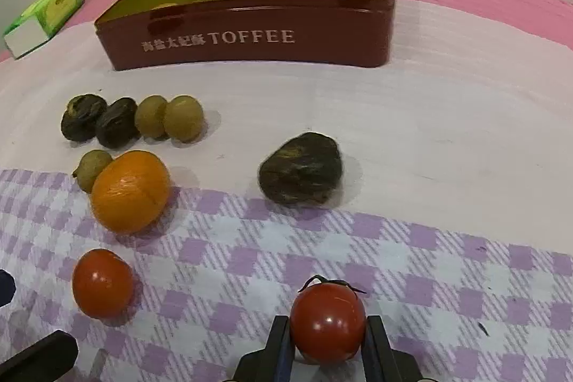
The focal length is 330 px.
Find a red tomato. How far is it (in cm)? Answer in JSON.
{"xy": [327, 327], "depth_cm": 10.7}
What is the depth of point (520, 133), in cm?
17.7
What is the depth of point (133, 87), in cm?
20.2
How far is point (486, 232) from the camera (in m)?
0.149
